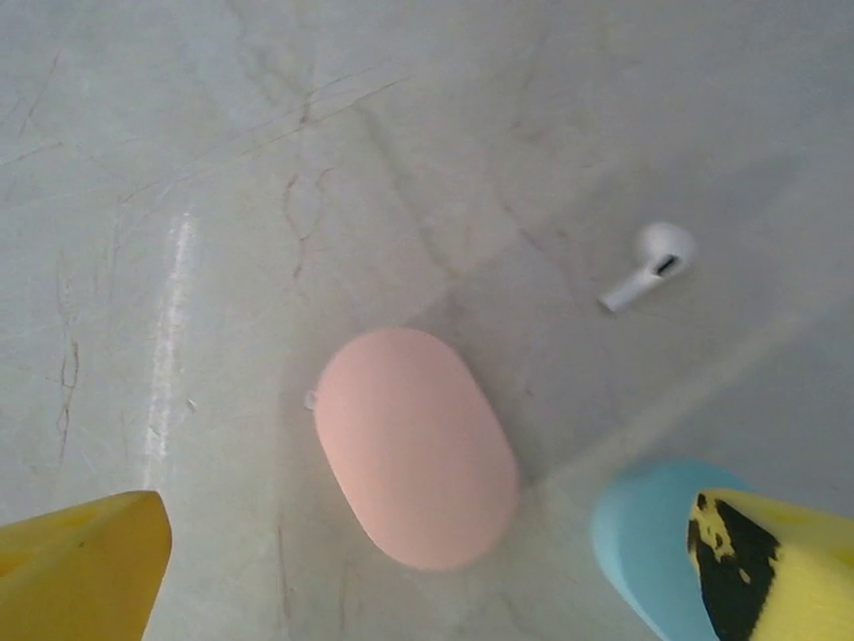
Compare the depth of the white earbud and the light blue case at (647, 534); which is closer to the camera? Answer: light blue case
Is the width of the pink case at (416, 448) above 21 mm? Yes or no? Answer: Yes.
Actual length of the pink case at (416, 448), please. Measure in millimeters. Leave out the unit. Answer: 70
Estimate depth: the pink case at (416, 448). Measure in millimeters. Leave out the unit. Answer: 148
